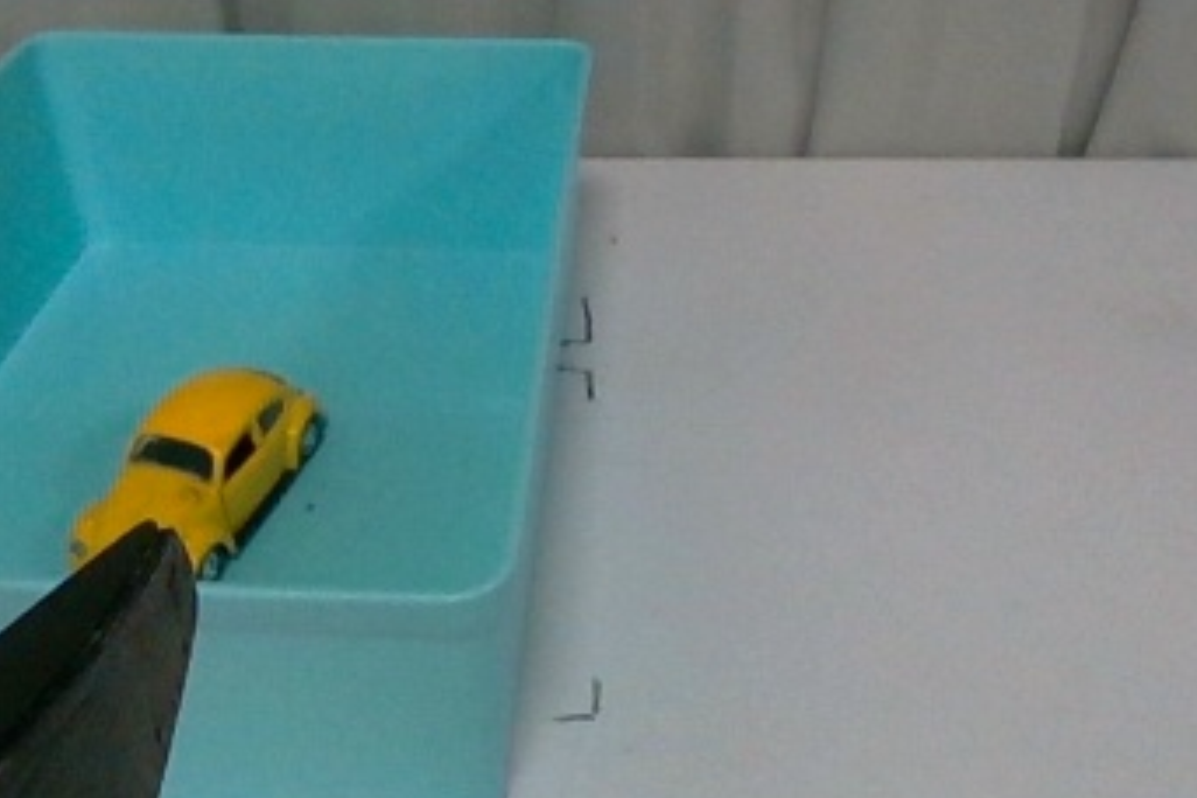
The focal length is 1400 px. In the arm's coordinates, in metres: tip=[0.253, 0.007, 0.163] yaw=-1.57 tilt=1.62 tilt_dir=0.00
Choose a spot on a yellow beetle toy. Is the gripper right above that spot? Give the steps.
Yellow beetle toy: at (204, 460)
Where the gripper would land: below the image
Offset right in the image ≈ -0.125 m
Offset up in the image ≈ 0.265 m
Image right, in the arm's axes = (cos(yaw), sin(yaw)) = (cos(-1.57), sin(-1.57)) = (0.001, -1.000)
Image up, in the arm's axes = (-sin(yaw), cos(yaw)) = (1.000, 0.001)
Move = offset right × image right + offset up × image up = -0.125 × (0.001, -1.000) + 0.265 × (1.000, 0.001) = (0.265, 0.125) m
Goal = tip + move = (0.253, 0.007) + (0.265, 0.125) = (0.518, 0.132) m
Length of the move = √(0.265² + 0.125²) = 0.293 m
Lined up (within 0.02 m)? 0.293 ≥ 0.02, so no
